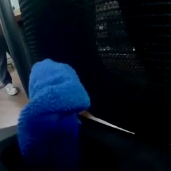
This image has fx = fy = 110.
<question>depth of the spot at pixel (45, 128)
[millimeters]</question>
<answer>62mm</answer>
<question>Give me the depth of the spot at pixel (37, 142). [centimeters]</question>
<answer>6.2cm</answer>
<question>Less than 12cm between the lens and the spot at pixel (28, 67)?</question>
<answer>no</answer>
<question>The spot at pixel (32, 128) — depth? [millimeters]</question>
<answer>60mm</answer>
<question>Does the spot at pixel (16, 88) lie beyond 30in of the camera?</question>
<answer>yes</answer>
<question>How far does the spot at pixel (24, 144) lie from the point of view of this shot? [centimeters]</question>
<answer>6.0cm</answer>
